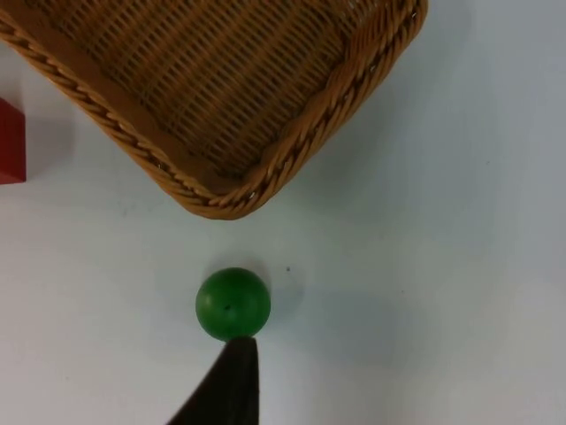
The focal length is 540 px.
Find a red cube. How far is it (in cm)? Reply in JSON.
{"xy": [14, 130], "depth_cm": 34.2}
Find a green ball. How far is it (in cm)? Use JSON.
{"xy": [233, 298], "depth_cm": 29.9}
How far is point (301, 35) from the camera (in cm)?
35.0
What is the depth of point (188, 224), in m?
0.35
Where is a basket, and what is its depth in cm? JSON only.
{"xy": [221, 93], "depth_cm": 34.4}
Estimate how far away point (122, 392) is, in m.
0.33
